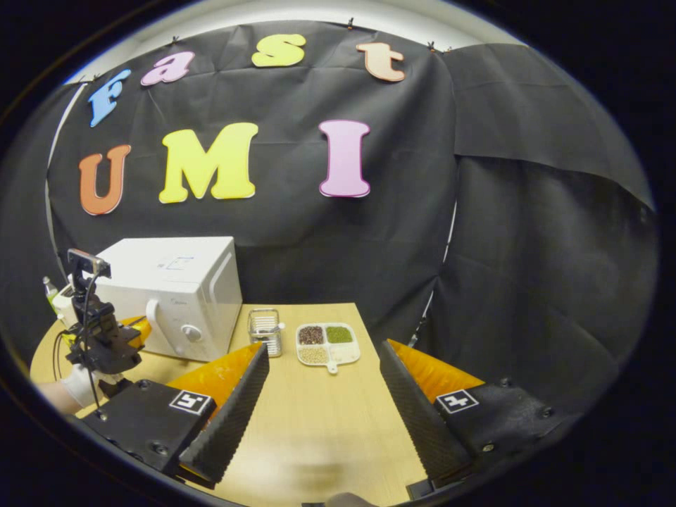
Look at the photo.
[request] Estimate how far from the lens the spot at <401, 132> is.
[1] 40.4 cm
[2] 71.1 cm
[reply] 2
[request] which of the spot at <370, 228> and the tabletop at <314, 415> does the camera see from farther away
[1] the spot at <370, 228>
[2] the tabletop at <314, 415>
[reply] 1
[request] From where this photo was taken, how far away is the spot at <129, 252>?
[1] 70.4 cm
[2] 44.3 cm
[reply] 2
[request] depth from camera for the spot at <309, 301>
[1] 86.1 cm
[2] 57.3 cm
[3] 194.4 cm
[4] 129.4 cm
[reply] 1
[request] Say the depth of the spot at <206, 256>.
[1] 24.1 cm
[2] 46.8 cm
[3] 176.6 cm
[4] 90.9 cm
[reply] 2
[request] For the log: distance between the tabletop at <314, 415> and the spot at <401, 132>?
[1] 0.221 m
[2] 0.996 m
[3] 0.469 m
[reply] 2
